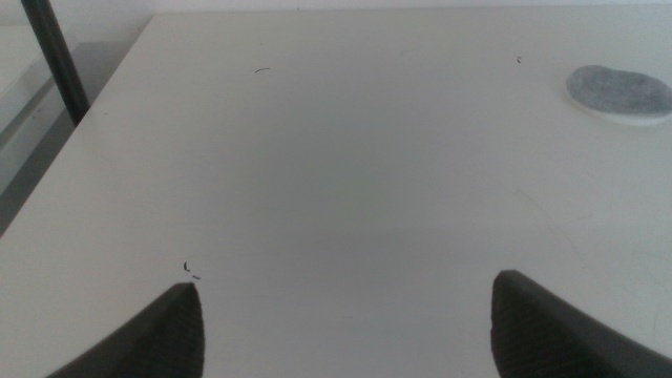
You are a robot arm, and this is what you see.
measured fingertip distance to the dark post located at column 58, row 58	37.2 centimetres.
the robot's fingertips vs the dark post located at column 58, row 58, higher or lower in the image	Lower.
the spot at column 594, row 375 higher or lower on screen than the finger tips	Lower.
